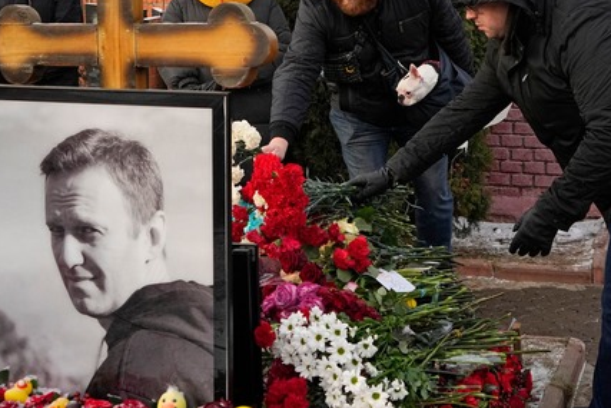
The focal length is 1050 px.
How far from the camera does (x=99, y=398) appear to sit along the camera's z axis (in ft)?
8.65

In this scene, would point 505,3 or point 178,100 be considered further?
point 505,3

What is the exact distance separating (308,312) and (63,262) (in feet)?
2.26

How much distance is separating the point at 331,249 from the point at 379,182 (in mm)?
358

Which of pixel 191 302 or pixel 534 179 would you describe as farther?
pixel 534 179

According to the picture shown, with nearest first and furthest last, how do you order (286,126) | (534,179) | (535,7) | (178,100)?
(178,100) → (535,7) → (286,126) → (534,179)

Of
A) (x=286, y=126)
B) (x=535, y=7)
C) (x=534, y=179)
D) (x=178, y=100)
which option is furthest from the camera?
(x=534, y=179)

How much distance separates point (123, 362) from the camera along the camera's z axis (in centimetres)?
260

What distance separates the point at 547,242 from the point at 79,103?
140 centimetres

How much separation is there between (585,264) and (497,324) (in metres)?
2.77

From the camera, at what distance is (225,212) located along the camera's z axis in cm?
243

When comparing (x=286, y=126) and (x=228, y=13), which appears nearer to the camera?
(x=228, y=13)

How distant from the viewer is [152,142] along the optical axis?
245 centimetres

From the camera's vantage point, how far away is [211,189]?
241cm

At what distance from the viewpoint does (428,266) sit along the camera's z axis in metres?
3.70

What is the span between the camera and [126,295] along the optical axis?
256cm

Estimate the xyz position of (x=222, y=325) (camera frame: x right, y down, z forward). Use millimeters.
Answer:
(-196, 287, 2494)

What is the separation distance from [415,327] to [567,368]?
1012mm

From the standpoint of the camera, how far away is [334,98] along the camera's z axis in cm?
482

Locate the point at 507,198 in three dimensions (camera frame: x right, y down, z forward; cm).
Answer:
(151, -4, 775)

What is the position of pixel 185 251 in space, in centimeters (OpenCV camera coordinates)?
(-28, 11, 247)

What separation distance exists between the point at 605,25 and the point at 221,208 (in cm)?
127

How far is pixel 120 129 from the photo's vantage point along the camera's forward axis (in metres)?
2.49
